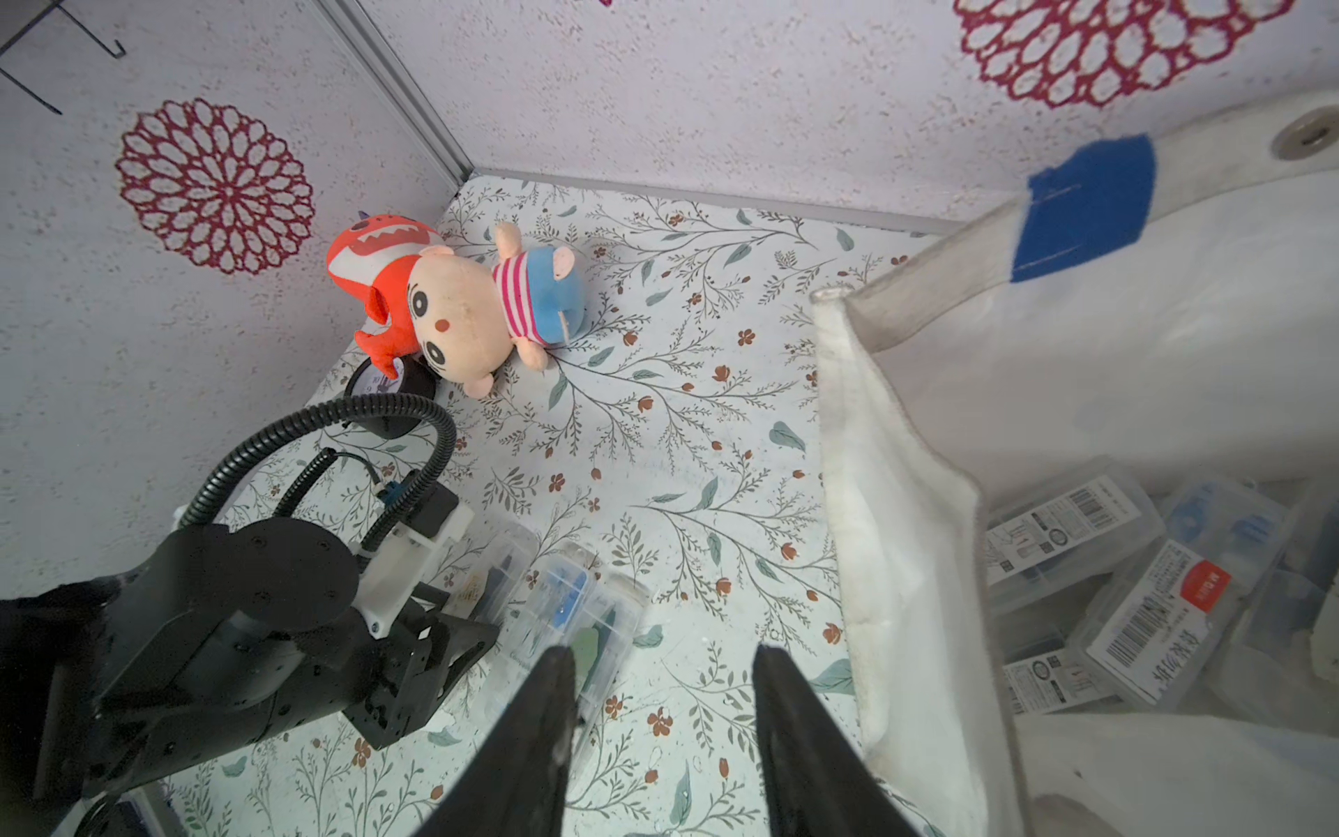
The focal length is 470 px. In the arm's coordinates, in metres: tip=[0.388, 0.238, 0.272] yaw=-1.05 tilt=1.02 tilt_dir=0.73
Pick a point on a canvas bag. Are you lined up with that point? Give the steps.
Canvas bag: pixel (1160, 356)
Where the gripper would land if lowered straight down: (791, 694)
Gap right in the image ≈ 0.197 m
Gap up in the image ≈ 0.129 m
Image right, in the arm's axes = (cos(yaw), sin(yaw)) = (cos(-1.05), sin(-1.05)) = (0.498, -0.867)
Image up, in the arm's axes = (-sin(yaw), cos(yaw)) = (0.867, 0.498)
Move = gap right × image right + gap up × image up = 0.197 × (0.498, -0.867) + 0.129 × (0.867, 0.498) = (0.210, -0.107) m
Target = tip + move = (0.388, 0.238) + (0.210, -0.107) = (0.598, 0.131) m
Distance to move = √(0.210² + (-0.107)²) = 0.236 m
Lined up (within 0.02 m)? 0.236 ≥ 0.02, so no
